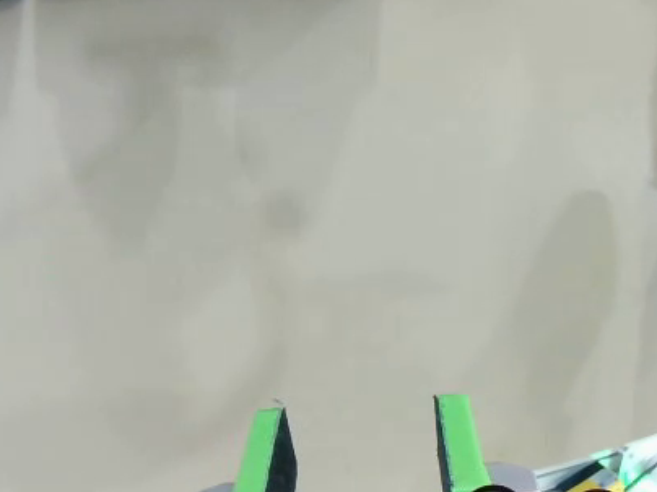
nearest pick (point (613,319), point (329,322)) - Point (329,322).
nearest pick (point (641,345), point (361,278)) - Point (361,278).
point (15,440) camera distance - 14.5 inches.
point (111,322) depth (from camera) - 14.7 inches.
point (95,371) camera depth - 14.8 inches.
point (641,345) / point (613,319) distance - 2.1 inches.
